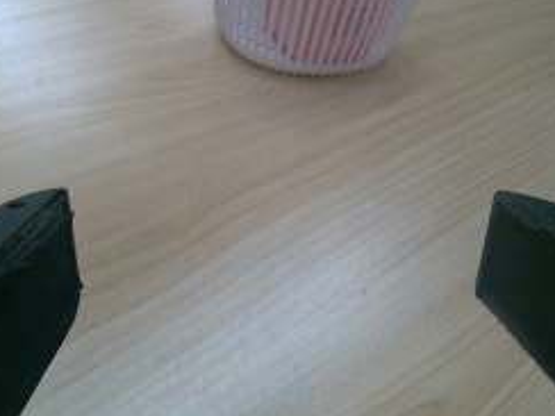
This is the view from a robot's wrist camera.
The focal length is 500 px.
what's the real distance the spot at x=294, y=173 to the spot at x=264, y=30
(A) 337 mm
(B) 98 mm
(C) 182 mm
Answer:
(B) 98 mm
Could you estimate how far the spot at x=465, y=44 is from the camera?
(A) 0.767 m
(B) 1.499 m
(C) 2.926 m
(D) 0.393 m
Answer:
(D) 0.393 m
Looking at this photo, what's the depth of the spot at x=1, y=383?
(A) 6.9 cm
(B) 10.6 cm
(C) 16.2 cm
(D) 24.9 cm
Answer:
(A) 6.9 cm
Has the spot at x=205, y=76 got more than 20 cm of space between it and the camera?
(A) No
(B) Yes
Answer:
(B) Yes
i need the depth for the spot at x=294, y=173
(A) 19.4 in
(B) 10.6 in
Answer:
(B) 10.6 in
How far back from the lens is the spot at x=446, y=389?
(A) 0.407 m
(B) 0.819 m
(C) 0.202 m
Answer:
(C) 0.202 m
